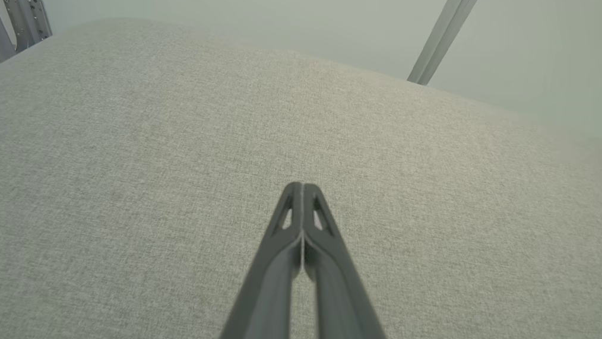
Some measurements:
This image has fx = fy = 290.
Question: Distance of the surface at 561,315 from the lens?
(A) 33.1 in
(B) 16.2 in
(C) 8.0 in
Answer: (C) 8.0 in

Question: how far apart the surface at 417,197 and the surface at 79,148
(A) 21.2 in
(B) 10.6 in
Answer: (B) 10.6 in

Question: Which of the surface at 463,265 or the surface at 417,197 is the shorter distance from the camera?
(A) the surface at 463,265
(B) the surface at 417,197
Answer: (A) the surface at 463,265

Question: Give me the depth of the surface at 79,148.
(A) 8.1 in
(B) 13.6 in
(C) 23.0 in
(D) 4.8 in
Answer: (A) 8.1 in

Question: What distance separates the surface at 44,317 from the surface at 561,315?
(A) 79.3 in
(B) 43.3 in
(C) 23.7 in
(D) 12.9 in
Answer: (D) 12.9 in

